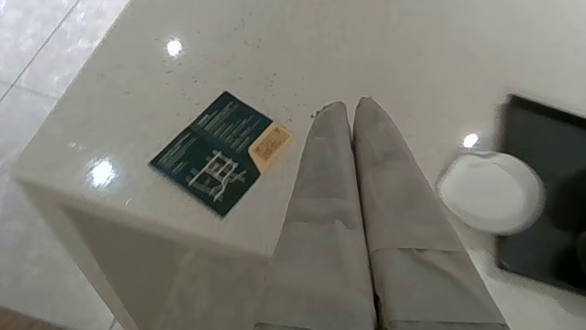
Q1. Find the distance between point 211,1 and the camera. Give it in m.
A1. 0.665 meters

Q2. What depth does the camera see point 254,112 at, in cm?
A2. 58.1 centimeters

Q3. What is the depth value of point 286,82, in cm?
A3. 61.4 centimeters

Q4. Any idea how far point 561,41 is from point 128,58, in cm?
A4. 62.1 centimeters

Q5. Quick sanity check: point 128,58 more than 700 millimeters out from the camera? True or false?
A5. False

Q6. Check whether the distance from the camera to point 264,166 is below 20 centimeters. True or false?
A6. False

